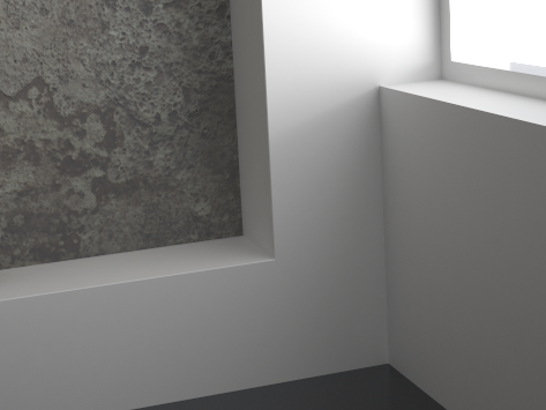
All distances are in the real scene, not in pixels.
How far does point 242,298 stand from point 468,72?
93cm

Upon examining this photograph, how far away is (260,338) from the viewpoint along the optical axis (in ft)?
10.2

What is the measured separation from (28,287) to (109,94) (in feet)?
2.06

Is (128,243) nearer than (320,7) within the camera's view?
No

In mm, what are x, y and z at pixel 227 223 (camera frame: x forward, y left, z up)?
(3283, 146, -58)

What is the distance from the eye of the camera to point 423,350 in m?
3.04

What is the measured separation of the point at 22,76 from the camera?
9.65 ft

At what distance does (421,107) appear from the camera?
2.83 meters

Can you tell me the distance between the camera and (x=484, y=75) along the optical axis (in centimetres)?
291

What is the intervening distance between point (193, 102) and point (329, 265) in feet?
2.12

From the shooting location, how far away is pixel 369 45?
3014 millimetres

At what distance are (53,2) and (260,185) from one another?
0.83 meters

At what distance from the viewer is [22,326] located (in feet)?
9.27

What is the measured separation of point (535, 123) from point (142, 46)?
4.04 ft

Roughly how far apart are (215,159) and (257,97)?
0.31 m

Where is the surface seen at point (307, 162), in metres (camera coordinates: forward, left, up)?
(3.03, -0.10, 0.13)

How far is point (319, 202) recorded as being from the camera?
3.07 m

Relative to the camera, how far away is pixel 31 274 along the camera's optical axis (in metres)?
3.00

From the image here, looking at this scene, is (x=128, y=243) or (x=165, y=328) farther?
(x=128, y=243)

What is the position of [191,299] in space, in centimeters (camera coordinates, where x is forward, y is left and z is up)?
(299, 24, -27)
